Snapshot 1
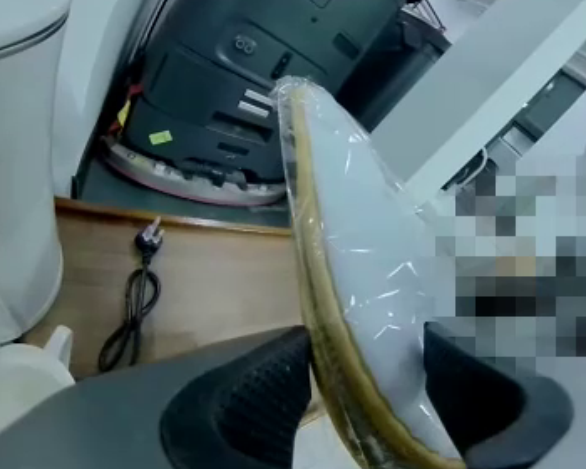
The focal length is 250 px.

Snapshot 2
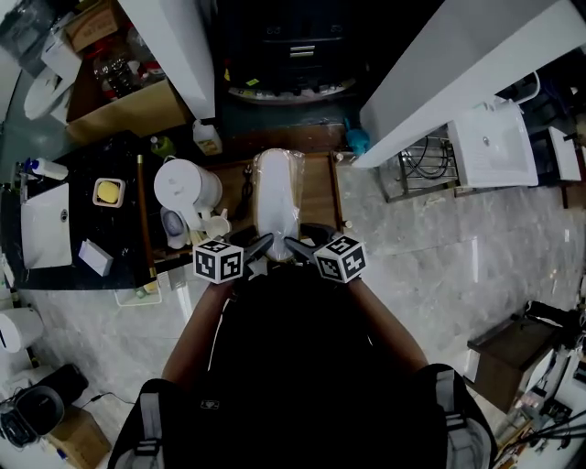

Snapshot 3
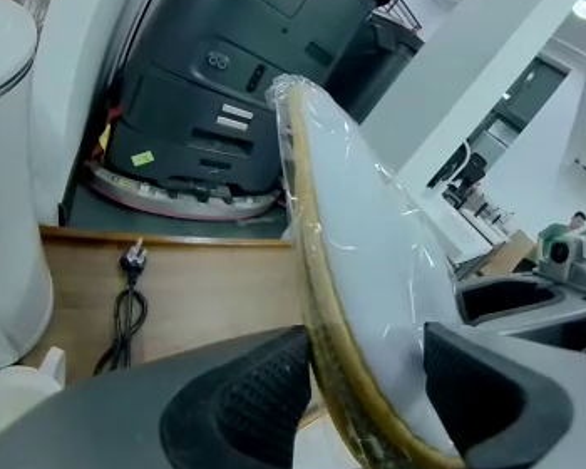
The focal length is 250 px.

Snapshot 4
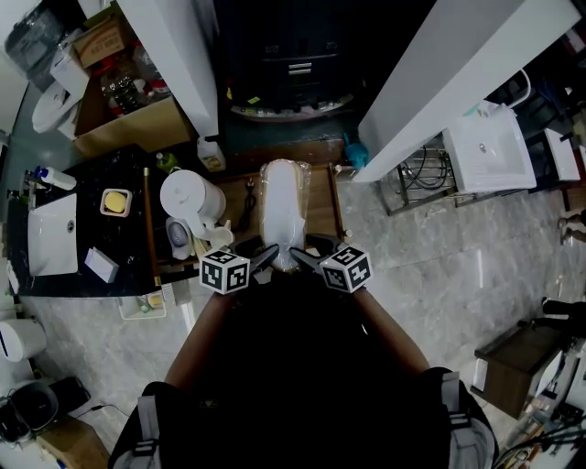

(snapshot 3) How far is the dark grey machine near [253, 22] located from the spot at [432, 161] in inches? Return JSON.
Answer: {"result_in": 25.8}
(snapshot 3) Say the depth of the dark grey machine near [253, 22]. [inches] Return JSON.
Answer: {"result_in": 20.8}
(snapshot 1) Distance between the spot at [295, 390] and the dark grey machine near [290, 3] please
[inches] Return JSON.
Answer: {"result_in": 29.1}
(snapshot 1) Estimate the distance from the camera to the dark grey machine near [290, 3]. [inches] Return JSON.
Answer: {"result_in": 19.4}
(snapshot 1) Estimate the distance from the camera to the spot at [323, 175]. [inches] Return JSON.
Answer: {"result_in": 4.6}
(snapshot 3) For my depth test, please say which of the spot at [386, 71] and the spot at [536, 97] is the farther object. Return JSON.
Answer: {"result": "spot at [536, 97]"}
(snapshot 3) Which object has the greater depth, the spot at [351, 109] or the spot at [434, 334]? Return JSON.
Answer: {"result": "spot at [351, 109]"}
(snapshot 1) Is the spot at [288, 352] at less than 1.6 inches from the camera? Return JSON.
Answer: {"result": false}
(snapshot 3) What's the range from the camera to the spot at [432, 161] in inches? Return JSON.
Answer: {"result_in": 27.1}
